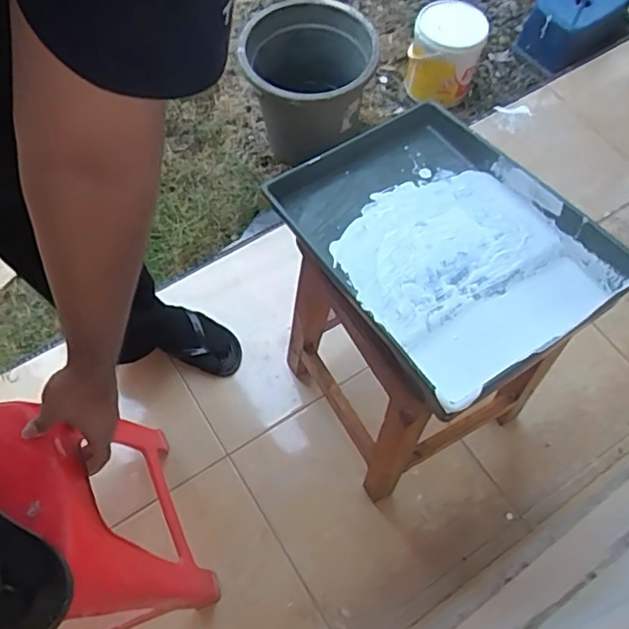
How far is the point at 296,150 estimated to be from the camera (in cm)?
139.0

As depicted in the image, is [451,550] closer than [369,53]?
Yes

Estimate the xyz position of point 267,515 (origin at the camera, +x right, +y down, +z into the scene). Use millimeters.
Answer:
(-89, 383, 1050)

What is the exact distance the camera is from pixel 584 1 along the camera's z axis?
1.584 m

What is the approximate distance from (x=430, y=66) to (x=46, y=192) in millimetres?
1355

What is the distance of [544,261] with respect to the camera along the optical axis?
0.710 metres

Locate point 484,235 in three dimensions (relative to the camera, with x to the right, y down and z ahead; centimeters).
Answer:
(21.5, -10.0, 70.5)

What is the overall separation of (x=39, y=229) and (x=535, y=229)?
1.823 feet

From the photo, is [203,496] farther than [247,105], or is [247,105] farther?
[247,105]

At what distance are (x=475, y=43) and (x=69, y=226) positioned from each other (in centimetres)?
136.1

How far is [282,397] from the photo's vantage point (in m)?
1.168

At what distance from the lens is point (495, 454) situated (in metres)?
1.110

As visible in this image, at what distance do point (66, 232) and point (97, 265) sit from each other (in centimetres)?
3.4

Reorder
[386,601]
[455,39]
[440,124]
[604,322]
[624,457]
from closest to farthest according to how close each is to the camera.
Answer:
[440,124] → [386,601] → [624,457] → [604,322] → [455,39]

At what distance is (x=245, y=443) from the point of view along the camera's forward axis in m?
1.104

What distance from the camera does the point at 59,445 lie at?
650mm

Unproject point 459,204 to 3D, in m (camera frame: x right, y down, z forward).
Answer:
(0.192, -0.145, 0.742)

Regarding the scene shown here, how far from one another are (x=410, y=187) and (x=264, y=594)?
29.25 inches

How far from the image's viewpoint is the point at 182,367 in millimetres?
1169

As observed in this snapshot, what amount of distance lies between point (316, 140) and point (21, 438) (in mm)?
983

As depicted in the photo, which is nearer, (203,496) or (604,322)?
(203,496)

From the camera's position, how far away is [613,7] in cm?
161.7

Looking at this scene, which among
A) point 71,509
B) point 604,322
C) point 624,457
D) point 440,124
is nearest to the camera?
point 71,509
